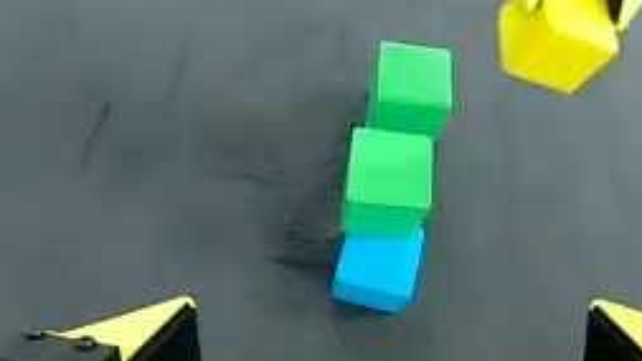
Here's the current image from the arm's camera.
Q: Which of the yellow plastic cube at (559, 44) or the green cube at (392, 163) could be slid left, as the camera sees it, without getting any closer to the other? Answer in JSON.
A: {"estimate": "the green cube"}
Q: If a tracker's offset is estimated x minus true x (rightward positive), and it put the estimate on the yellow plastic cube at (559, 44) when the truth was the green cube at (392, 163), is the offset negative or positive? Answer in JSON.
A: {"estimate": "positive"}
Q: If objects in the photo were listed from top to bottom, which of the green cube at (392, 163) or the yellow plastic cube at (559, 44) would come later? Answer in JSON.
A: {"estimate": "the green cube"}
